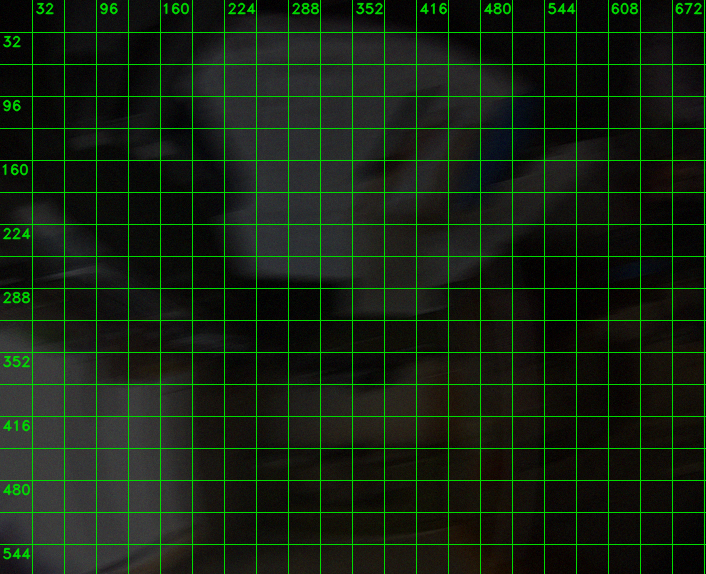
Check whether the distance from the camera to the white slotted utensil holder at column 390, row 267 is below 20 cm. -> Nope.
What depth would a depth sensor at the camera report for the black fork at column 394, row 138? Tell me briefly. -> About 30.8 cm from the camera.
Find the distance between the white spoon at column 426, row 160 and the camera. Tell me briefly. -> Somewhere near 33.7 cm.
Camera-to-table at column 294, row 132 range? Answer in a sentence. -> I'd estimate 29.6 cm.
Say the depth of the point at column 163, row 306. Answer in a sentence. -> That's 68.1 cm.
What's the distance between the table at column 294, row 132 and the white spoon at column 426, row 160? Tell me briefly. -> Straight line: 17.8 cm.
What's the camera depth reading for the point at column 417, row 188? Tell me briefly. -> Estimated at 38.5 cm.
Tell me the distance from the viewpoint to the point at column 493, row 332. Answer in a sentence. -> The point at column 493, row 332 sits about 143.3 cm away.
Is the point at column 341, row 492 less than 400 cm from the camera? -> Yep.
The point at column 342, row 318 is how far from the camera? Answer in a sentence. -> That's 212.4 cm.
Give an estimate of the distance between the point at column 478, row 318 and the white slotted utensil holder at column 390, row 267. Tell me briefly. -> Around 143.1 cm, point to point.
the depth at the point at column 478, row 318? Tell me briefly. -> 163.3 cm, roughly.
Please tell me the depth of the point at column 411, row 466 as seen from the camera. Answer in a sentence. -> It's roughly 181.7 cm from the lens.
